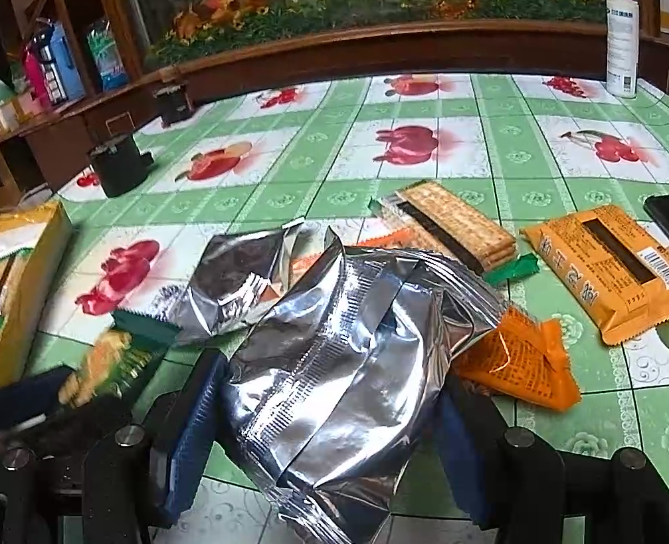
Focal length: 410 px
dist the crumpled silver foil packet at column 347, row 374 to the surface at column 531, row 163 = 30 cm
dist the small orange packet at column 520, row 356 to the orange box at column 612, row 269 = 9 cm
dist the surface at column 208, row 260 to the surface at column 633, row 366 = 25 cm
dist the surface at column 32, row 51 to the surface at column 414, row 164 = 201 cm
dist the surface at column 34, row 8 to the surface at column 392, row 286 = 231 cm
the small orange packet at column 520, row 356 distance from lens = 15 cm
